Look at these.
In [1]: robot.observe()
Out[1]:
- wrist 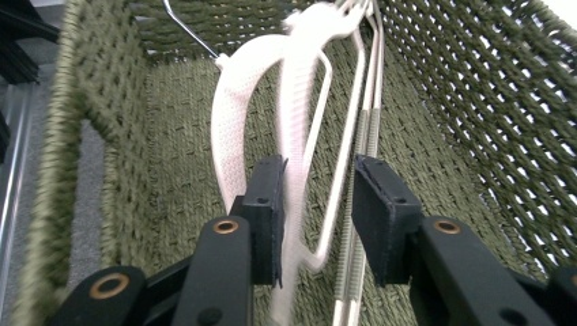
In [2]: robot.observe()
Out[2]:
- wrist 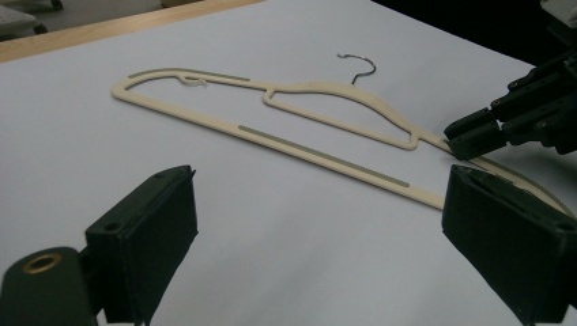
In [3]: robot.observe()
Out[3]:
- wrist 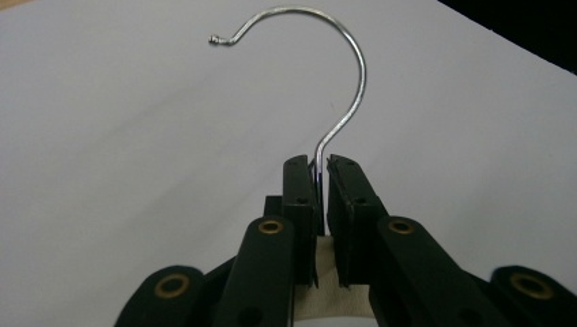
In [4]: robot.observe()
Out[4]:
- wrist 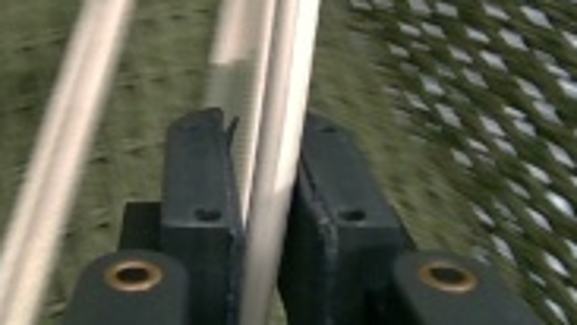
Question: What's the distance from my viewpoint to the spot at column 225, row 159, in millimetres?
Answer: 94

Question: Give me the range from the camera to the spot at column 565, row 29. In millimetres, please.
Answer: 208

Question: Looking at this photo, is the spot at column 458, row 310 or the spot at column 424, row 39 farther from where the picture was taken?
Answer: spot at column 424, row 39

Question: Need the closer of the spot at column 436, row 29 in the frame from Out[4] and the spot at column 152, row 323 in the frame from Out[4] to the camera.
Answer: spot at column 152, row 323 in the frame from Out[4]

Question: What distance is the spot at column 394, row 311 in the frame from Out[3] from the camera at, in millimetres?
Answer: 67

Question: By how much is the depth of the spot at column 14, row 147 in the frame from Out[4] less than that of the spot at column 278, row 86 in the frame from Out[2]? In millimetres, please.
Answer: 90

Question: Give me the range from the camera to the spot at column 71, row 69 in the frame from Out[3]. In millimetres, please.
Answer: 193

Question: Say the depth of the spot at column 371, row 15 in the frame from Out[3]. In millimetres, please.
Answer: 279

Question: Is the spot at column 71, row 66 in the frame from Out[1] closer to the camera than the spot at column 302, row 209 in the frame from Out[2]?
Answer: Yes.

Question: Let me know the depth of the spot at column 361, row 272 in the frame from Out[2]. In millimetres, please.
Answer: 184

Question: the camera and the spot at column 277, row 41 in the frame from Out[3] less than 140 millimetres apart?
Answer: No.

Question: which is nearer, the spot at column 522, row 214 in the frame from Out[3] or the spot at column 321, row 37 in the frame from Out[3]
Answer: spot at column 522, row 214 in the frame from Out[3]

